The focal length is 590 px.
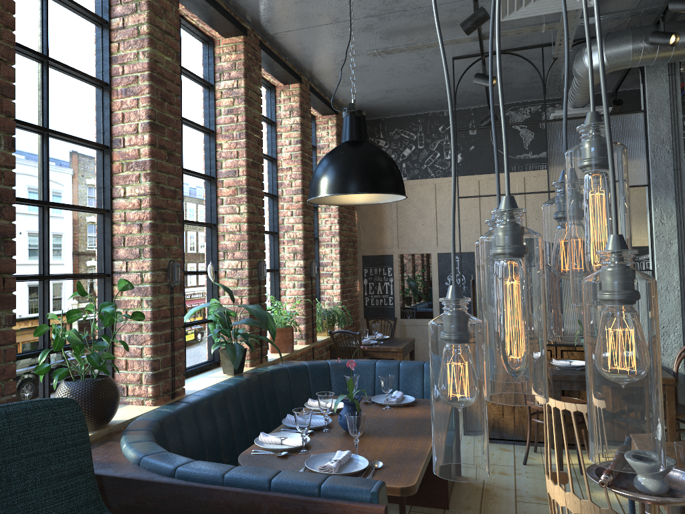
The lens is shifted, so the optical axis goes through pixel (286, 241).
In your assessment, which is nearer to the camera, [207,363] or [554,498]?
[554,498]

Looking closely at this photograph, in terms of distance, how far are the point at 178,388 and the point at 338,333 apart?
8.48 feet

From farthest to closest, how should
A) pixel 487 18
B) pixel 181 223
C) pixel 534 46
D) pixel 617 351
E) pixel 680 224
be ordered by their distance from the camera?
1. pixel 534 46
2. pixel 680 224
3. pixel 487 18
4. pixel 181 223
5. pixel 617 351

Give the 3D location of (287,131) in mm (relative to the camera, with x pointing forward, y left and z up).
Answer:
(5429, -5, 1015)

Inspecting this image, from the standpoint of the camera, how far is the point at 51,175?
2.80m

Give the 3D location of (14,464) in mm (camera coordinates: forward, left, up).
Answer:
(1806, 832, -683)

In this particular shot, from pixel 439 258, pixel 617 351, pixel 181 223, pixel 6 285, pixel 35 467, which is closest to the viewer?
pixel 617 351

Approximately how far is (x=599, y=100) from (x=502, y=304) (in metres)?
6.60

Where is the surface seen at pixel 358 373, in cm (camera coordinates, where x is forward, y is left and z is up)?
(424, -52, -95)

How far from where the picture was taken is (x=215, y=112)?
170 inches

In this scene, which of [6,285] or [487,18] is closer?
[6,285]

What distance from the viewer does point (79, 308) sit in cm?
295

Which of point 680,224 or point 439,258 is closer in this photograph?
point 680,224

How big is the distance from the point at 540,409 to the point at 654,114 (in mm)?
2443

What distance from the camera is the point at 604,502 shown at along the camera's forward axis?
12.0ft

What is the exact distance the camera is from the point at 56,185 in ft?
9.29

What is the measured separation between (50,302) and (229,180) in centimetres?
181

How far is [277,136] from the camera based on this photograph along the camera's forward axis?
215 inches

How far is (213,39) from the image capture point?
435 centimetres

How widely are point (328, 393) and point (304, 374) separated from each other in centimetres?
110

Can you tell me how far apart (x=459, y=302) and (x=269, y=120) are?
4.68 metres

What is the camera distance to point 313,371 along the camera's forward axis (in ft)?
13.9

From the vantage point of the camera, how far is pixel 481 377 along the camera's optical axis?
2.68 ft
